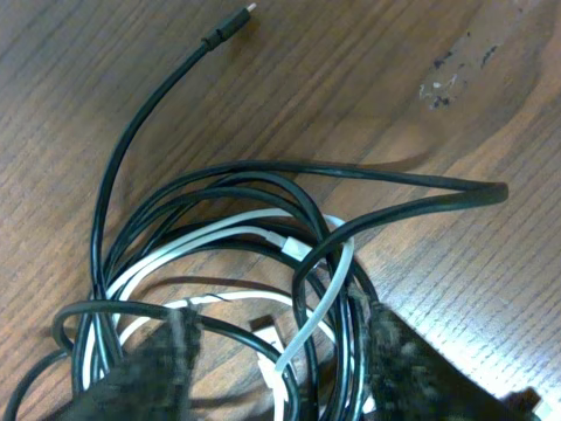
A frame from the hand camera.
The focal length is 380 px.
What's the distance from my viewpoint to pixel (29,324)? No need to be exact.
about 7 inches
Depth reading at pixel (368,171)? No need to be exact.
about 7 inches
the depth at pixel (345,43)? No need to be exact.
about 7 inches
